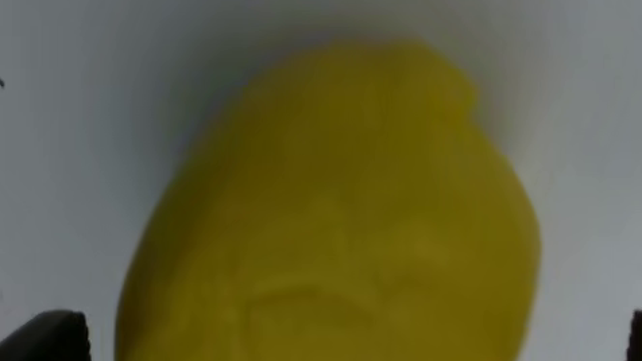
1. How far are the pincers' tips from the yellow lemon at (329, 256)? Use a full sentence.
The separation between the fingertips and the yellow lemon at (329, 256) measures 1.3cm.
